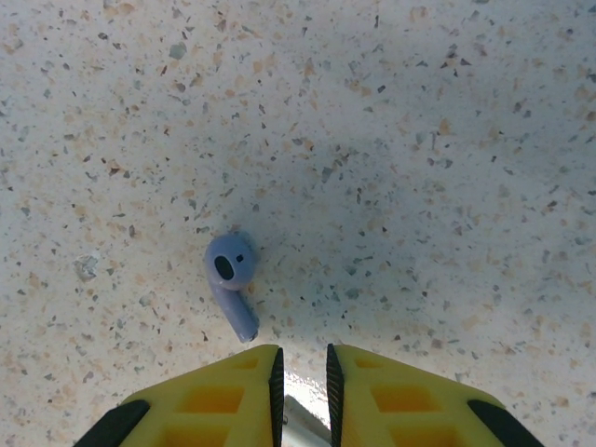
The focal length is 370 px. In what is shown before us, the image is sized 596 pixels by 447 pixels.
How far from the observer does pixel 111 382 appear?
0.118 meters

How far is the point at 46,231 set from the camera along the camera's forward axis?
0.371 feet

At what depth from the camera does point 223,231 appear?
0.355 ft

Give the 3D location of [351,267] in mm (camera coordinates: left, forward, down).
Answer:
(-15, 107, 12)

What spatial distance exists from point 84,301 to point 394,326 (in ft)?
0.319

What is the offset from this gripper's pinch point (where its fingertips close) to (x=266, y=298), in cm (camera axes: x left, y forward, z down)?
(1.1, 1.7, -1.3)

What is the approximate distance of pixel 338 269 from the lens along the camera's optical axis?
10.7 cm

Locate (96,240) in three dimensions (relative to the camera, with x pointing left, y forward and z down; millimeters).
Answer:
(63, 112, 4)

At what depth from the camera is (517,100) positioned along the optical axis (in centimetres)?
9.6

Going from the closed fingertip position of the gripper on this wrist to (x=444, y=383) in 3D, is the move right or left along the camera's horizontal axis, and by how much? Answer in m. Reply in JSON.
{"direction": "right", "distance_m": 0.026}

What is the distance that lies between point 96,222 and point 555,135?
134 mm

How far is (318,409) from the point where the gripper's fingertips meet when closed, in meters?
0.031

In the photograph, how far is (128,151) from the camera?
0.352 feet

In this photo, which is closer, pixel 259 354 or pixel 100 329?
pixel 259 354

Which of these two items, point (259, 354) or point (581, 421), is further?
point (581, 421)

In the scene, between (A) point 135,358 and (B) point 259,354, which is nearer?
(B) point 259,354

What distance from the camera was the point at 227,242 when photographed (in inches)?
3.84

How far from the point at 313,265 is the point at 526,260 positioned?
60 mm

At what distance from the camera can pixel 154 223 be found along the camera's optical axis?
0.360ft

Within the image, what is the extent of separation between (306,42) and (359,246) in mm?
58

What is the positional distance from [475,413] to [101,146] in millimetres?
114

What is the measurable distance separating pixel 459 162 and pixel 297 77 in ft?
0.165

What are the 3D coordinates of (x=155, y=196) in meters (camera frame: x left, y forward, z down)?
(0.043, 0.109, -0.009)

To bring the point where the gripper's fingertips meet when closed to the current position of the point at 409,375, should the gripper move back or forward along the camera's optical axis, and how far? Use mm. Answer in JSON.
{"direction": "back", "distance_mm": 23}

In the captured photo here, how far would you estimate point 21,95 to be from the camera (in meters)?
0.108
